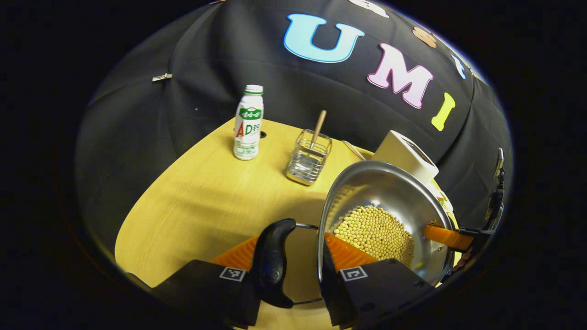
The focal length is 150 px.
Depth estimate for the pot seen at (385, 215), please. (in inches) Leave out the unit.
8.1
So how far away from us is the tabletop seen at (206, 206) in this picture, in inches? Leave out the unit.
8.9
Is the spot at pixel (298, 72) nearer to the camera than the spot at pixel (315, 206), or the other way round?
spot at pixel (315, 206)
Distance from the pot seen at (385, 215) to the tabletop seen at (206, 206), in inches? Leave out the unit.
12.5
